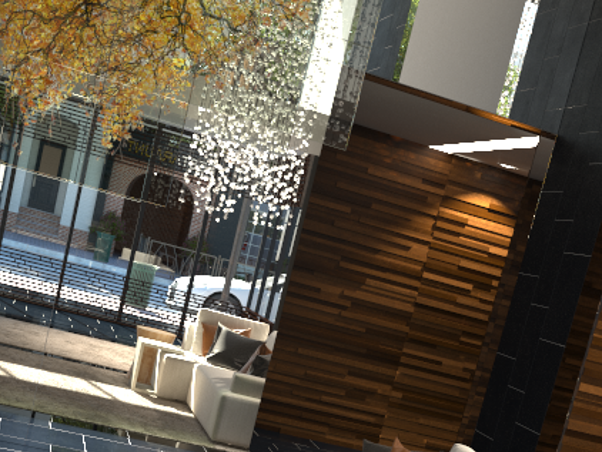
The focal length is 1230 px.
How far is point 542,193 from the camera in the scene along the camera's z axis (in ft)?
27.8

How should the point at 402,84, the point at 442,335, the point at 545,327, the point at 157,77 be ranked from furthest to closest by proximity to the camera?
the point at 442,335 > the point at 402,84 > the point at 545,327 > the point at 157,77

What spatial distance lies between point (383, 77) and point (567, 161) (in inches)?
51.2

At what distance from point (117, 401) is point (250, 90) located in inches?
86.6

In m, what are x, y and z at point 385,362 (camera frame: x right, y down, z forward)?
(0.77, 1.24, 11.36)

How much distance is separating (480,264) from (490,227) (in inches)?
13.5

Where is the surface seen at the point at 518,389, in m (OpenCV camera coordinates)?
(1.41, 1.04, 7.94)

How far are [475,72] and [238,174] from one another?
169 cm

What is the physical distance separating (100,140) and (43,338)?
60.1 inches

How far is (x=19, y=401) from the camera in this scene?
785cm

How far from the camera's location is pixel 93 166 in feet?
23.0

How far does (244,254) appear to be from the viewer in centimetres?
811

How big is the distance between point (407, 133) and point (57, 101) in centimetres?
446

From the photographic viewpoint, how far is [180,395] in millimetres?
8052

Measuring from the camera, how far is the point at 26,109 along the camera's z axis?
273 inches

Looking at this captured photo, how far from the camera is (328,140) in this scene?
7257mm

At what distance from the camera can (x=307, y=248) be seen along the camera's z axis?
11.2 m

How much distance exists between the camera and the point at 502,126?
885 cm

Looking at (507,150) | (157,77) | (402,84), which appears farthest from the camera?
(507,150)

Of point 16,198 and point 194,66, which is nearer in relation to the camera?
point 194,66

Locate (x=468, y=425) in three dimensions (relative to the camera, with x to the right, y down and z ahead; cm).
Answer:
(118, 138, 862)

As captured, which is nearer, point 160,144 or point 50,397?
point 160,144
